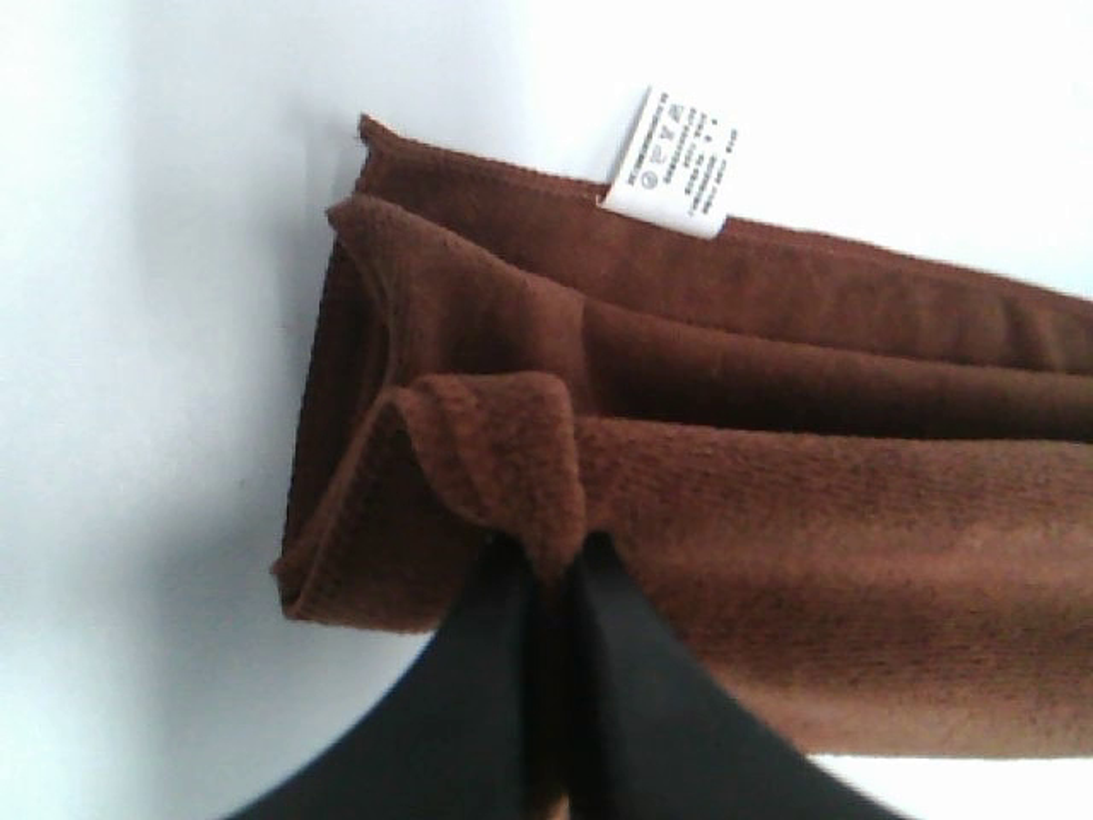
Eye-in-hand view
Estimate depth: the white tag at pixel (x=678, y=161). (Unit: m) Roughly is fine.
0.19

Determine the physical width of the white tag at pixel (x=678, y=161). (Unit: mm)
25

